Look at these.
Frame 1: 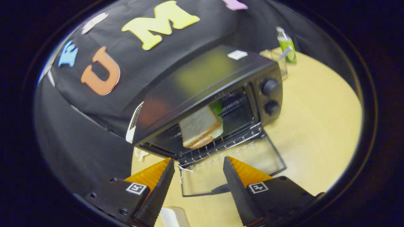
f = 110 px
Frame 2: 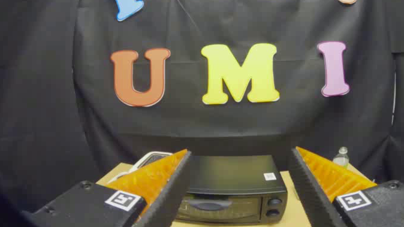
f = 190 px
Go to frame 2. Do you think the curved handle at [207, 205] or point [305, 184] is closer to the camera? point [305, 184]
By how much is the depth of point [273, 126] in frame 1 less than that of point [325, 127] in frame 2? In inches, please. 21.7
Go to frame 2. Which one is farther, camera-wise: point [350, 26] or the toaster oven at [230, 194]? point [350, 26]
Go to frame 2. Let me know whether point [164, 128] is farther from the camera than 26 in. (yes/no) yes
